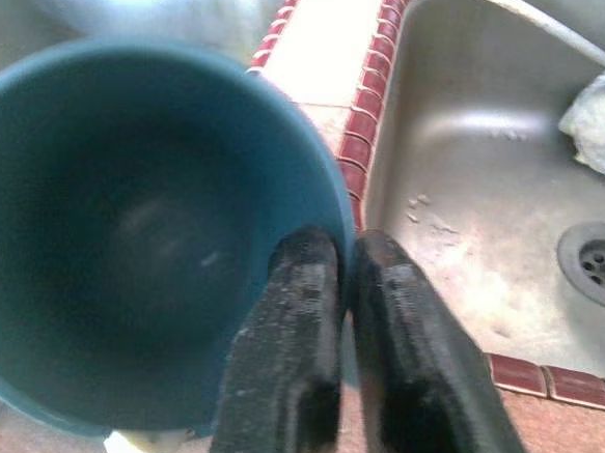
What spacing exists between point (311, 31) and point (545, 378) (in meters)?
0.250

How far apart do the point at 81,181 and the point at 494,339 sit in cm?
31.3

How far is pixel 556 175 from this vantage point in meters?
0.394

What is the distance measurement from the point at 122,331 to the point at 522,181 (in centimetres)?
38.9

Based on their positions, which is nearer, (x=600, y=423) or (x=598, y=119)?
(x=600, y=423)

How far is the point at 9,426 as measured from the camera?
152 millimetres

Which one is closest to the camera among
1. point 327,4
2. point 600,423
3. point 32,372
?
point 32,372

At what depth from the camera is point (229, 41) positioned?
430 millimetres

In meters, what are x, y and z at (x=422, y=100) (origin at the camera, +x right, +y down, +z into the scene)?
(0.120, -0.127, 0.413)

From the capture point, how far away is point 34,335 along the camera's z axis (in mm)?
101

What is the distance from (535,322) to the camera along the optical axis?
329mm

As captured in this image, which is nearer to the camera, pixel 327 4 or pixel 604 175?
pixel 327 4

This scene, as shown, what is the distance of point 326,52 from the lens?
0.271 metres

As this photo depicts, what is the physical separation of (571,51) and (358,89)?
22.3 cm

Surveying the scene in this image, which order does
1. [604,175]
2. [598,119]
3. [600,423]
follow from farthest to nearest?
[604,175] > [598,119] > [600,423]

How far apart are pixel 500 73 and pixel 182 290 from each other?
0.365 metres

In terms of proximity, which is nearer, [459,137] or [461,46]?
[461,46]

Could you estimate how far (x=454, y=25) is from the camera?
345 millimetres

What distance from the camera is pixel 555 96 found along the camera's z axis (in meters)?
0.381

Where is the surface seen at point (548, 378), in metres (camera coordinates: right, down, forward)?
(0.087, 0.054, 0.146)

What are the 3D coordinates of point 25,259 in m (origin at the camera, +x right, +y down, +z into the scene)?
(-0.073, 0.009, 0.108)

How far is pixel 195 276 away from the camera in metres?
0.137

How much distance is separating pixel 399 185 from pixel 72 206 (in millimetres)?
334
